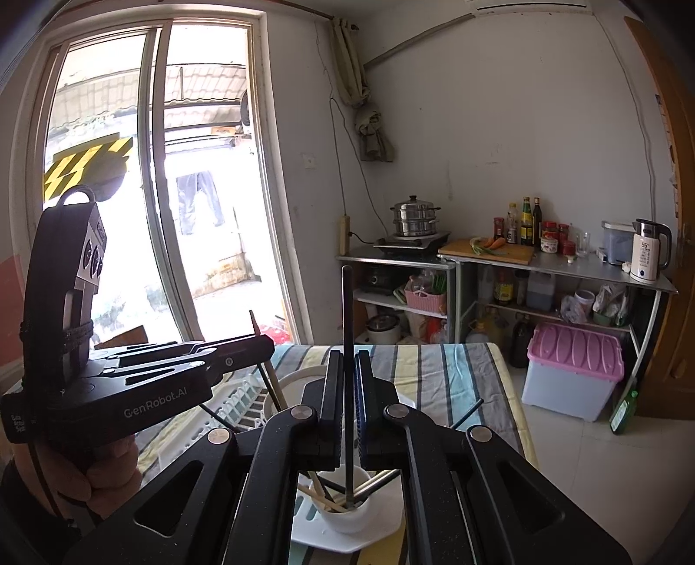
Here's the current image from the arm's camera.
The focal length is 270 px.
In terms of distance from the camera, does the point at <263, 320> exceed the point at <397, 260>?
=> yes
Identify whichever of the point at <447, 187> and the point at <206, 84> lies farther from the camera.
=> the point at <206, 84>
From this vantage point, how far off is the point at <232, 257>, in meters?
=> 3.24 meters
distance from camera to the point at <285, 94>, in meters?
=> 1.16 meters
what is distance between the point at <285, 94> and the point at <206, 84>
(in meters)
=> 1.65 meters
